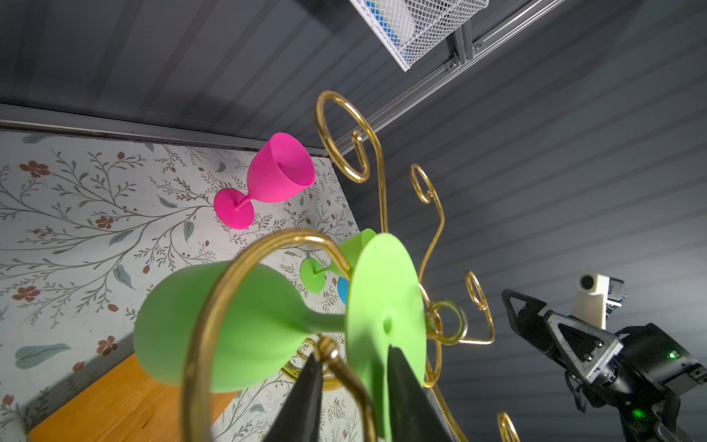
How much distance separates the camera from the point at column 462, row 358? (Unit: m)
around 0.761 m
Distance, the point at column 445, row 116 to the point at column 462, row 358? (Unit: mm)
around 675 mm
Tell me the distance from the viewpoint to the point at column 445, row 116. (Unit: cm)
around 68.7 cm
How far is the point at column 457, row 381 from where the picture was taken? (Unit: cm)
around 78.1 cm
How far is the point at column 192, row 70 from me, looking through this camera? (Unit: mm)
around 346 mm
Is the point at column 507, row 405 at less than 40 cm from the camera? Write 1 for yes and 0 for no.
0
